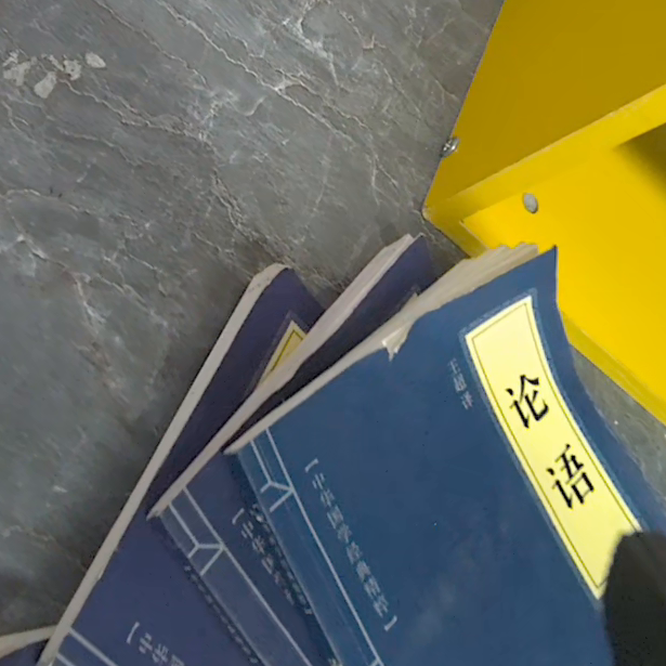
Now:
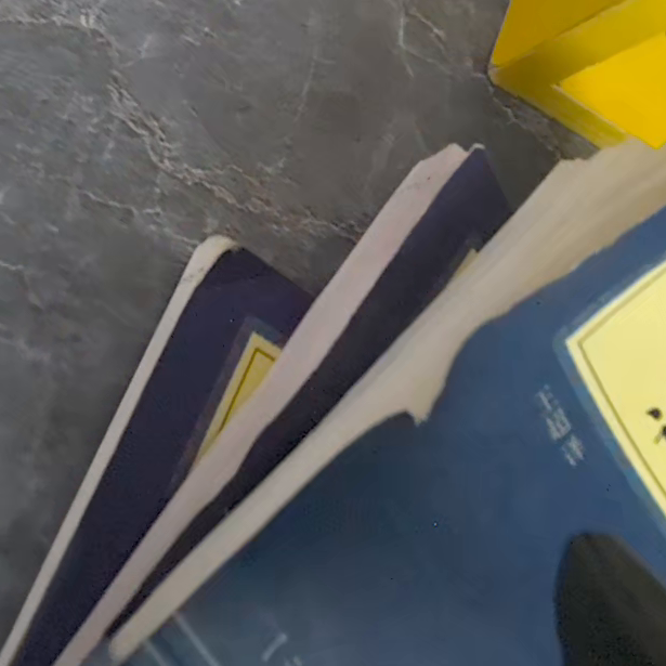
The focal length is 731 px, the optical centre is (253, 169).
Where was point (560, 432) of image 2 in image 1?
[460, 388]
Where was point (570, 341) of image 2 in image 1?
[467, 336]
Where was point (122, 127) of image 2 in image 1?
[216, 200]
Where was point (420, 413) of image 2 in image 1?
[392, 351]
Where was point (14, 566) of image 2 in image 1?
[137, 442]
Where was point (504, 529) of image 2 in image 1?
[429, 433]
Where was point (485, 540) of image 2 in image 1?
[420, 437]
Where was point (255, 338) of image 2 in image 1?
[292, 324]
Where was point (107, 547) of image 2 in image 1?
[213, 416]
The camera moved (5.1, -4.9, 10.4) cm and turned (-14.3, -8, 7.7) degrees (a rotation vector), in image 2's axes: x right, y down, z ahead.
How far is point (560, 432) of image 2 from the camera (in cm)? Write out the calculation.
Same point in image 1: (460, 388)
Lens distortion: small, but non-square pixels can throw off triangulation
Depth by eye: about 13.3 cm
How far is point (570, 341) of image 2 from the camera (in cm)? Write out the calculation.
Same point in image 1: (467, 336)
Lens distortion: small, but non-square pixels can throw off triangulation
Depth by eye: about 13.2 cm
